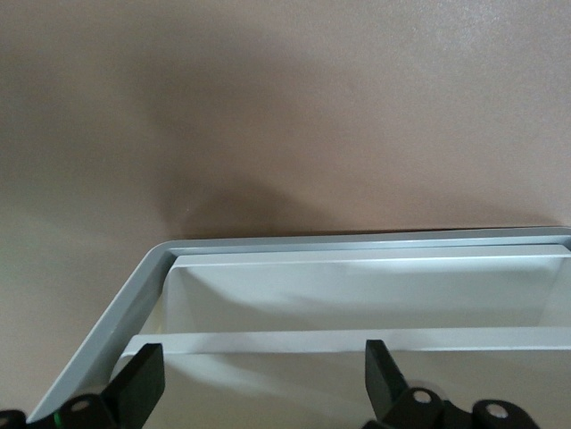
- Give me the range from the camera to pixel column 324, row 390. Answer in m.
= 0.170
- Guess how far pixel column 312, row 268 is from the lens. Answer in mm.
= 215
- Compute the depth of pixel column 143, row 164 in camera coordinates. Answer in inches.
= 8.6
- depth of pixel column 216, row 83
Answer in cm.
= 18.9
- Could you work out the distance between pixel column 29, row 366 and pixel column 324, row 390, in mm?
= 329
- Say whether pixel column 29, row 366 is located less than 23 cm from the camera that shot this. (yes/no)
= No
